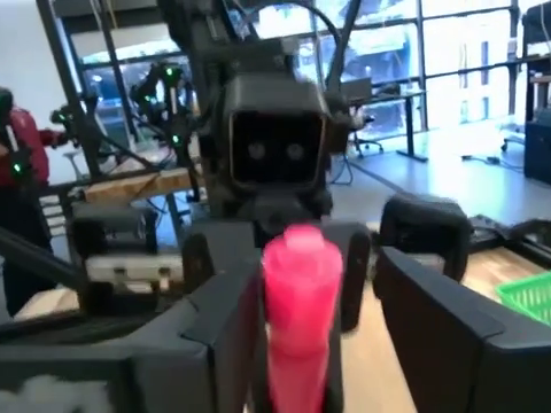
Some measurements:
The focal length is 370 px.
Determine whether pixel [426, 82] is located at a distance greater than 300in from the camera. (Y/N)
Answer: N
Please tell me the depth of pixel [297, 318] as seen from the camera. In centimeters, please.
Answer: ~8.8cm
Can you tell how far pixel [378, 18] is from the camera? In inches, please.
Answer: ~175.6in
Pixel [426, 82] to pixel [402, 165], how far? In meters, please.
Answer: ~1.383m
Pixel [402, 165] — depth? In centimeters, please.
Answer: ~410.7cm
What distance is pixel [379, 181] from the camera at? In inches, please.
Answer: ~145.6in
